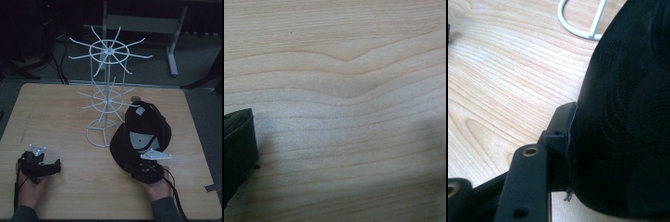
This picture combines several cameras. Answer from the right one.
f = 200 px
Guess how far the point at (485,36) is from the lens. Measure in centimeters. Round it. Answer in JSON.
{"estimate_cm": 26}
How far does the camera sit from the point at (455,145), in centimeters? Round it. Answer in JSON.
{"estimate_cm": 18}
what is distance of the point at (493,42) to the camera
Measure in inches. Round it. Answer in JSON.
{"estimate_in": 10}
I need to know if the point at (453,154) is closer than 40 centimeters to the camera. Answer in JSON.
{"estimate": true}
